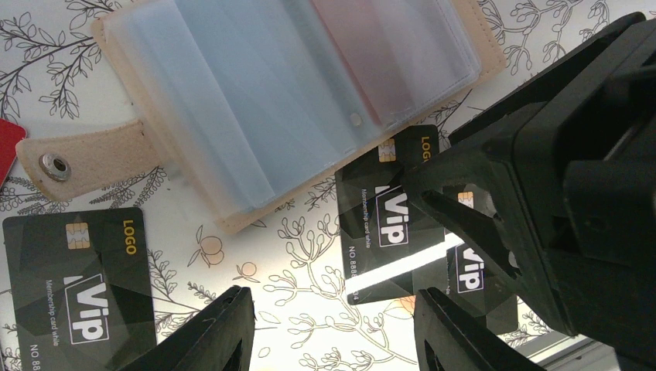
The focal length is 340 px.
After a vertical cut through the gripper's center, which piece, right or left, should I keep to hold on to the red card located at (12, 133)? Left
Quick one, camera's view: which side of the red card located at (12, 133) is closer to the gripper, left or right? Right
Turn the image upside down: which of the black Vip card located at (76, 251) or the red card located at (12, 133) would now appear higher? The black Vip card
